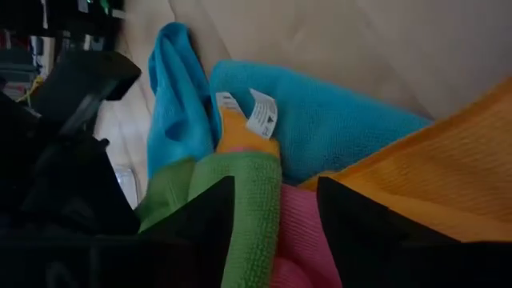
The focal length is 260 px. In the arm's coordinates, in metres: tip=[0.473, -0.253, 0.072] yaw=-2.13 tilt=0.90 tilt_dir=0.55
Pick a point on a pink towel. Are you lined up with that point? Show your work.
Pink towel: at (300, 240)
Where the gripper would land if lowered straight down: (358, 178)
Gap right in the image ~ -0.001 m
Gap up in the image ~ -0.024 m
Image right, in the arm's axes = (cos(yaw), sin(yaw)) = (cos(-2.13), sin(-2.13)) = (-0.531, -0.848)
Image up, in the arm's axes = (-sin(yaw), cos(yaw)) = (0.848, -0.531)
Move = gap right * image right + gap up * image up = -0.001 * (-0.531, -0.848) + (-0.024) * (0.848, -0.531) = (-0.020, 0.014) m
Target = tip + move = (0.473, -0.253) + (-0.020, 0.014) = (0.453, -0.239) m
Distance to move = sqrt((-0.020)**2 + 0.014**2) = 0.024 m
Lined up (within 0.02 m)? 0.024 >= 0.02, so no
